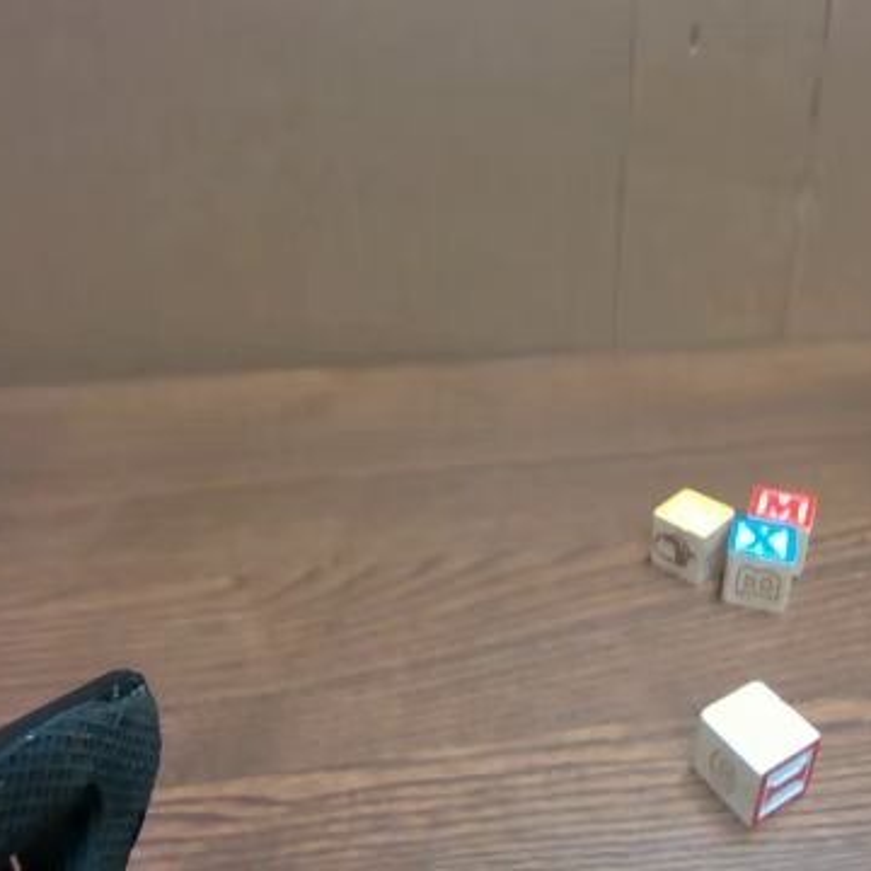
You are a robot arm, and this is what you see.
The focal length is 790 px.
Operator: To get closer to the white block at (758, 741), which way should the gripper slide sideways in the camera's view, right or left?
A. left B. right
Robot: B
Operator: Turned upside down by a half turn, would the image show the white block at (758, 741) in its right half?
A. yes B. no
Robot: B
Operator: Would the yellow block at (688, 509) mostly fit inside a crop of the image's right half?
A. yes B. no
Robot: A
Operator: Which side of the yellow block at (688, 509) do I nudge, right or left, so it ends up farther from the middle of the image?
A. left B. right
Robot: A
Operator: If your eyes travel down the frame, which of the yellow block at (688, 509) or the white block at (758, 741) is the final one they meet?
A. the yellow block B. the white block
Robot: B
